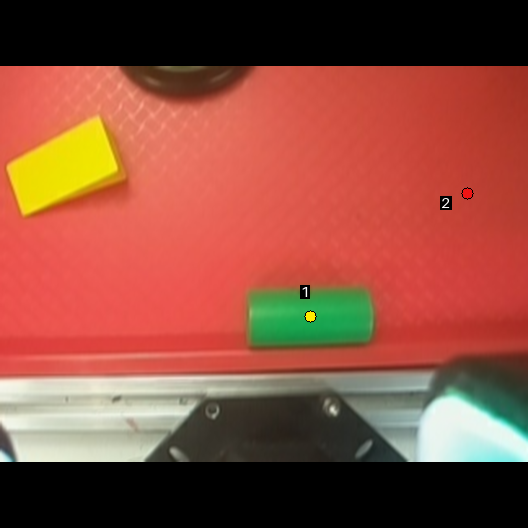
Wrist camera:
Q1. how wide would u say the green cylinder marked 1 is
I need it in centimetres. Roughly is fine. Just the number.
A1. 3

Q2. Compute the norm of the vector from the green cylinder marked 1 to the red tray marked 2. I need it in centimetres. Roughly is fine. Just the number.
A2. 12

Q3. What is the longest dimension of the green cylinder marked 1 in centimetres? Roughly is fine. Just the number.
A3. 6

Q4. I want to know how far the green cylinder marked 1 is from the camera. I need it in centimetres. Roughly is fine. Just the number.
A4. 27

